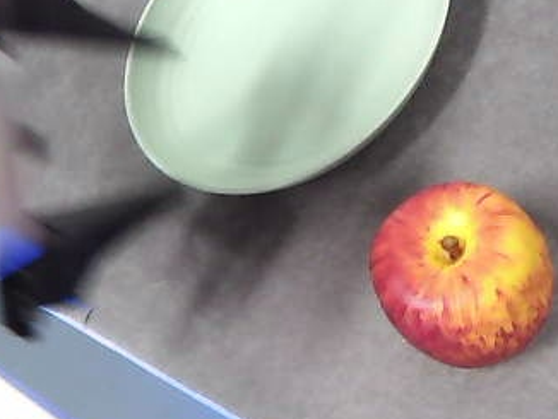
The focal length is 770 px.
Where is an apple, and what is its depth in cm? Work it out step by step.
Location: (463, 276)
Edge pixels: (397, 206), (531, 341)
Size in pixels = sqrt((531 - 397)**2 + (341 - 206)**2) = 190 px
Physical size ~ 7.5 cm
Distance from the camera = focal length * physical size / size in pixels = 770 * 7.5 / 190 = 30.4 cm
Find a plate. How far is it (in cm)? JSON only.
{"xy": [288, 41], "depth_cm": 45.1}
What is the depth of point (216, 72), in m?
0.469
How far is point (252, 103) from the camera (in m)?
0.447
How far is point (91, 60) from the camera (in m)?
0.524
